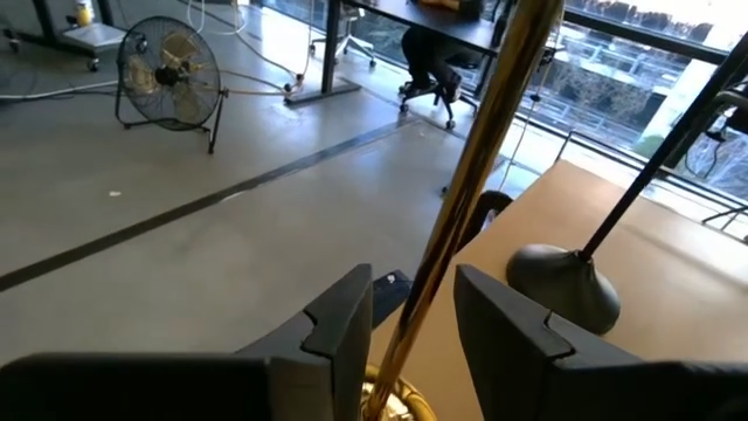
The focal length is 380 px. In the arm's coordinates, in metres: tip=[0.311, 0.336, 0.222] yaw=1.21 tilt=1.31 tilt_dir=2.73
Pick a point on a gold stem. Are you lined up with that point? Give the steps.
Gold stem: pixel (489, 135)
Spot straight below the gripper: (367, 413)
Offset right in the image ≈ -0.001 m
Offset up in the image ≈ -0.019 m (measured parallel to the ground, though from here the point appears above the landing spot)
Image right, in the arm's axes = (cos(yaw), sin(yaw)) = (cos(1.21), sin(1.21)) = (0.353, 0.936)
Image up, in the arm's axes = (-sin(yaw), cos(yaw)) = (-0.936, 0.353)
Move = offset right × image right + offset up × image up = -0.001 × (0.353, 0.936) + (-0.019) × (-0.936, 0.353) = (0.017, -0.008) m
Goal = tip + move = (0.311, 0.336) + (0.017, -0.008) = (0.328, 0.328) m
Length of the move = √(0.017² + (-0.008)²) = 0.019 m
Lined up (within 0.02 m)? 0.019 < 0.02, so yes
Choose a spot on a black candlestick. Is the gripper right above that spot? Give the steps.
Black candlestick: pixel (554, 275)
Spot straight below the gripper: (367, 413)
Offset right in the image ≈ 0.105 m
Offset up in the image ≈ 0.081 m
Image right, in the arm's axes = (cos(yaw), sin(yaw)) = (cos(1.21), sin(1.21)) = (0.353, 0.936)
Image up, in the arm's axes = (-sin(yaw), cos(yaw)) = (-0.936, 0.353)
Move = offset right × image right + offset up × image up = 0.105 × (0.353, 0.936) + 0.081 × (-0.936, 0.353) = (-0.039, 0.127) m
Goal = tip + move = (0.311, 0.336) + (-0.039, 0.127) = (0.272, 0.463) m
Length of the move = √((-0.039)² + 0.127²) = 0.133 m
Lined up (within 0.02 m)? 0.133 ≥ 0.02, so no
